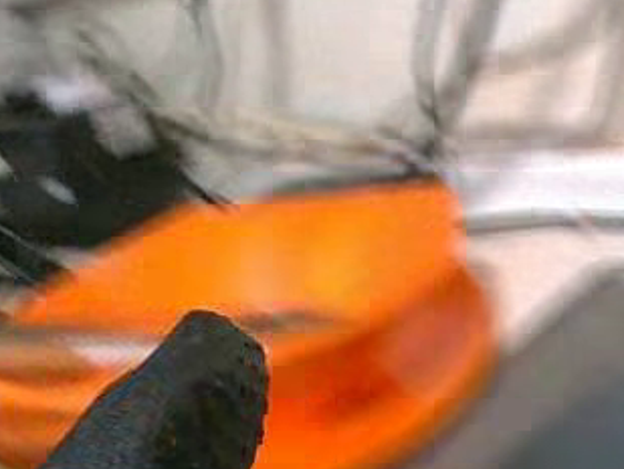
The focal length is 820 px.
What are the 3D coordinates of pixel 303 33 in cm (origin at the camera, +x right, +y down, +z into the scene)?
(-0.3, -14.0, 58.4)

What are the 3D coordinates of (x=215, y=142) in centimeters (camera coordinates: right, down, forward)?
(-7.7, -7.5, 69.7)

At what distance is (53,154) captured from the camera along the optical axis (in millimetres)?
672

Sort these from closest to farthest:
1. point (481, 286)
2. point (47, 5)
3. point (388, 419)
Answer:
point (388, 419) < point (481, 286) < point (47, 5)

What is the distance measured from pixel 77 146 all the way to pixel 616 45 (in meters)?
0.424

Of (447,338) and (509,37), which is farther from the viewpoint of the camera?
(509,37)

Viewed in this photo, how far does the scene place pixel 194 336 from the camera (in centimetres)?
9.5

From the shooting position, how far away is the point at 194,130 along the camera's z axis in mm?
709

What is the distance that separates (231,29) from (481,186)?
24.9 centimetres

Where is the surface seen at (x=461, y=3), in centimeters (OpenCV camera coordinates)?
(8.7, -13.3, 47.1)

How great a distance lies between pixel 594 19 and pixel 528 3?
0.040 meters

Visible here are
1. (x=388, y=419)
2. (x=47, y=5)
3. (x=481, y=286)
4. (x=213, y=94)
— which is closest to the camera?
(x=388, y=419)

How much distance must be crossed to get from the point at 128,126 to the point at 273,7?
168 mm

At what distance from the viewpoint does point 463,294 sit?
0.345 m

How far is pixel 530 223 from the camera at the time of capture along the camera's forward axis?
462 millimetres

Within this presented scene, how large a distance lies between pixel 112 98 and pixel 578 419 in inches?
19.81

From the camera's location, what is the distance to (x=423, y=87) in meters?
0.514

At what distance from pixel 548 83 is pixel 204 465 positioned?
1.373 feet

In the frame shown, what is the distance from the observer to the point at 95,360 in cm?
30.5

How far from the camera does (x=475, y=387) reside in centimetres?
30.8

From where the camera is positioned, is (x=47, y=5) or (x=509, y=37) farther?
(x=47, y=5)

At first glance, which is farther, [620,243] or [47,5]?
[47,5]

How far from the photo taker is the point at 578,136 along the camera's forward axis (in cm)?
45.8
